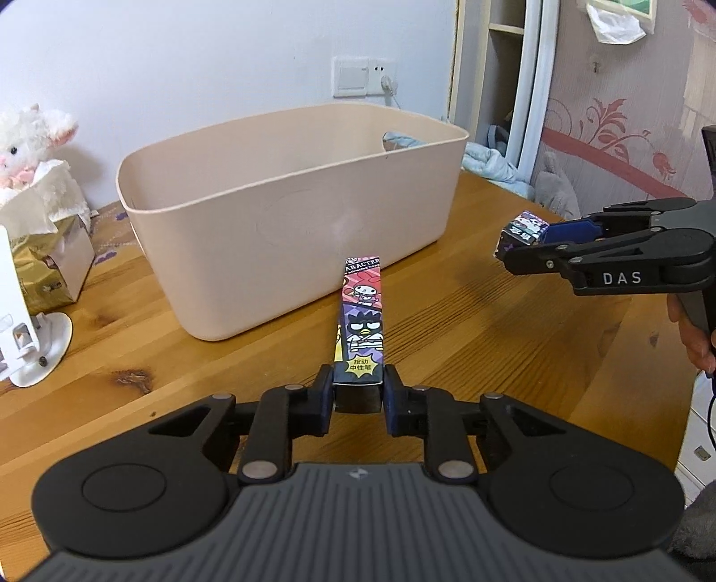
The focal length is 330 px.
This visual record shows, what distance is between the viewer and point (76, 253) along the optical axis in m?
0.273

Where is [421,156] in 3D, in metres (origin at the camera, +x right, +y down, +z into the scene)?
(0.044, -0.099, 0.226)

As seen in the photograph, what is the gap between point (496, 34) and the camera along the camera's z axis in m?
0.703

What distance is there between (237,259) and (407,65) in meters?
0.742

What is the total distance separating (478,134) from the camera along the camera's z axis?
0.933 metres

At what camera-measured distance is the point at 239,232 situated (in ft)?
0.577

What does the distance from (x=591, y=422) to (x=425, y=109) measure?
2.740 feet

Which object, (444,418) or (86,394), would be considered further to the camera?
(86,394)

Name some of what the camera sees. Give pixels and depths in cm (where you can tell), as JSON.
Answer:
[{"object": "beige plastic bin", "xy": [287, 215], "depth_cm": 18.8}, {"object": "long cartoon pen box", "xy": [360, 323], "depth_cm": 16.6}, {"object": "torn gold box", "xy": [49, 269]}]

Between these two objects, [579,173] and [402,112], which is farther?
[579,173]

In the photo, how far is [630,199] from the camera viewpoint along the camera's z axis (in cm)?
56.6

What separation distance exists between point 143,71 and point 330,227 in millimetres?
463

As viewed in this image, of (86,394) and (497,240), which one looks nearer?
(86,394)

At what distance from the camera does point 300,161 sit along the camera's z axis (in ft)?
1.260

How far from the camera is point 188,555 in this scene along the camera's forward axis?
34 millimetres

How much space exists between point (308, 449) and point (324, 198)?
14.8 centimetres

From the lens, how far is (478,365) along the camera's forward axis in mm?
229

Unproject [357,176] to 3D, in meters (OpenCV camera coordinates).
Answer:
(-0.002, -0.073, 0.198)
